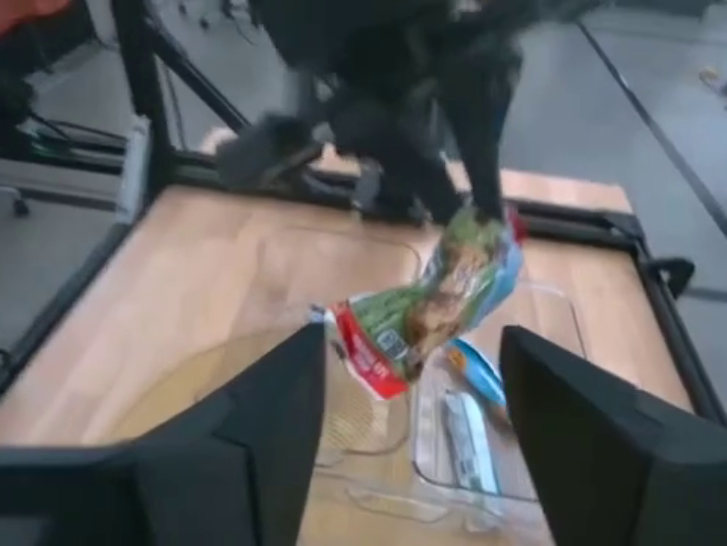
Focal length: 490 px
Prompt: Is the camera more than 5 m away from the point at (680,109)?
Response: No

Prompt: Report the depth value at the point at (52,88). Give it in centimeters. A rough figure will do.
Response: 298 cm

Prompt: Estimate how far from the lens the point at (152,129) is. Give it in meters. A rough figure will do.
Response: 0.71 m

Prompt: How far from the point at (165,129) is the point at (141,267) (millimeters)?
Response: 219 mm

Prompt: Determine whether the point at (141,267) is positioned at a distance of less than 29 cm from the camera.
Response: No

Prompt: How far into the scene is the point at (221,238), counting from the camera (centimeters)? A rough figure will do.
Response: 69 cm

